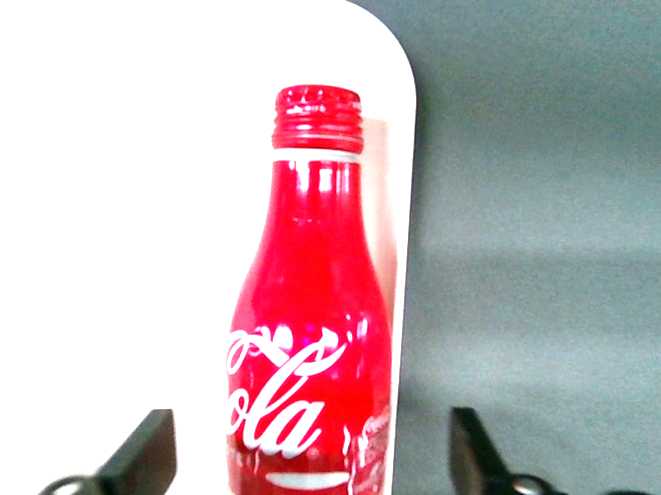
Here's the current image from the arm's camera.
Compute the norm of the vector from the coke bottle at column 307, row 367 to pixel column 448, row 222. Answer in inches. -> Approx. 3 inches.
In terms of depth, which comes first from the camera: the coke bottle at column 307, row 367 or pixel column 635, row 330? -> The coke bottle at column 307, row 367.
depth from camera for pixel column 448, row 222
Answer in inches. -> Approx. 8 inches.
